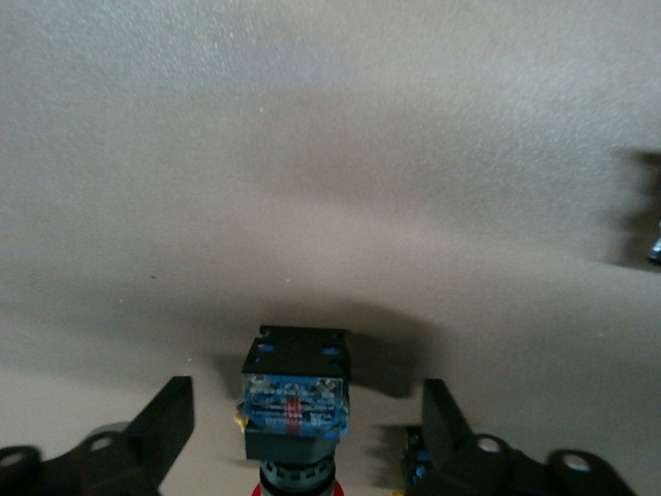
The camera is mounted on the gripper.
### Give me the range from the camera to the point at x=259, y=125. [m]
Its depth is about 0.12m.

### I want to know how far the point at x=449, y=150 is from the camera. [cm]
Approximately 12cm.

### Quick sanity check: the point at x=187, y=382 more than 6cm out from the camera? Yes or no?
yes

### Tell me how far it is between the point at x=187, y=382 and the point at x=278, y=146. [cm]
About 9cm, straight-line.

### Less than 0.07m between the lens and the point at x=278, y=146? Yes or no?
no

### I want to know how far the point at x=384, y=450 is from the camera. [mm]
About 171mm.

